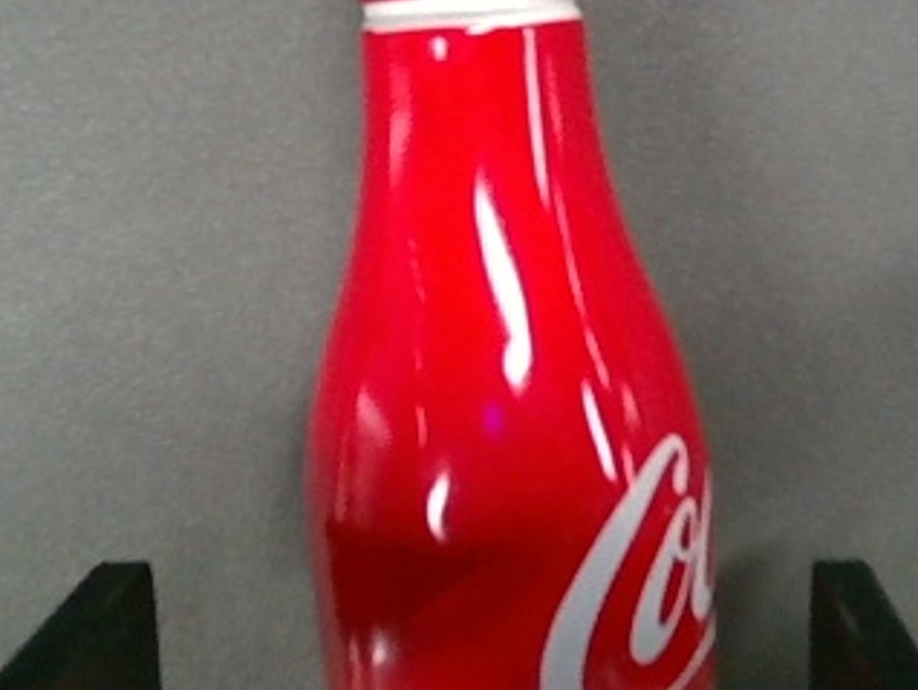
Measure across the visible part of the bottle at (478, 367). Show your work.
Actual size ≈ 4.3 cm
Edges: (321, 373), (676, 360)
Size in the image = √((676 - 321)² + (373 - 360)²) = 355 px
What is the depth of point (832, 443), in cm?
17.2
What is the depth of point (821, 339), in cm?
17.0
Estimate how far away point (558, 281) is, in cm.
12.7
